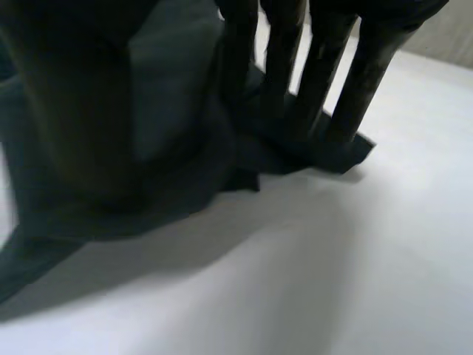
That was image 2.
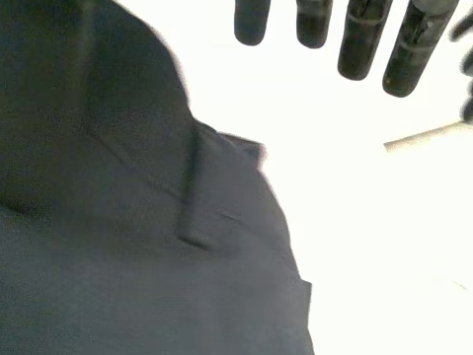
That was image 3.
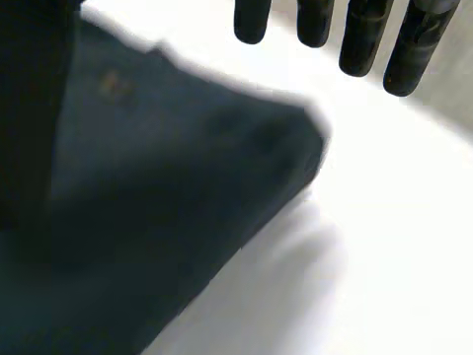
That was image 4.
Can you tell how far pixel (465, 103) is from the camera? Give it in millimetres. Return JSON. {"value_mm": 588}
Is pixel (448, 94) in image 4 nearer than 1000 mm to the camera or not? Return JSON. {"value": true}
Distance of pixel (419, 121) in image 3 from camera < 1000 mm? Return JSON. {"value": true}
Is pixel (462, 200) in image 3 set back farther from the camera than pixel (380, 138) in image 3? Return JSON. {"value": false}
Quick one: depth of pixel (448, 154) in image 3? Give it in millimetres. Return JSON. {"value_mm": 811}
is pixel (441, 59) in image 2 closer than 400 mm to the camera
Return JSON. {"value": false}
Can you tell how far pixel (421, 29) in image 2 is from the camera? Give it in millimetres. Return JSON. {"value_mm": 568}
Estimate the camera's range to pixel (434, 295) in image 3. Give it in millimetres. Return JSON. {"value_mm": 680}
